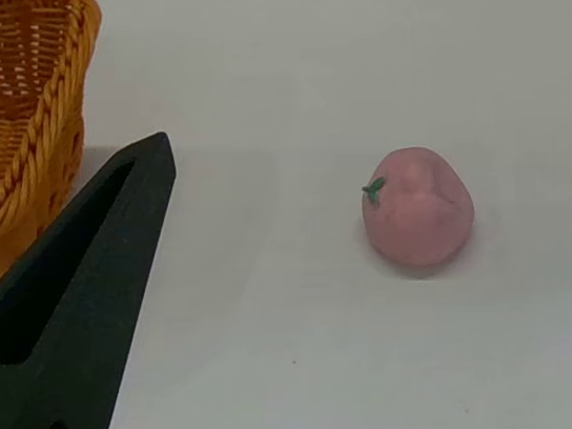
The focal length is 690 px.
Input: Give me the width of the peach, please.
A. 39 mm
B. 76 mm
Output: B
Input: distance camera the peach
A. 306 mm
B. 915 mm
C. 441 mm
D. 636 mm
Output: C
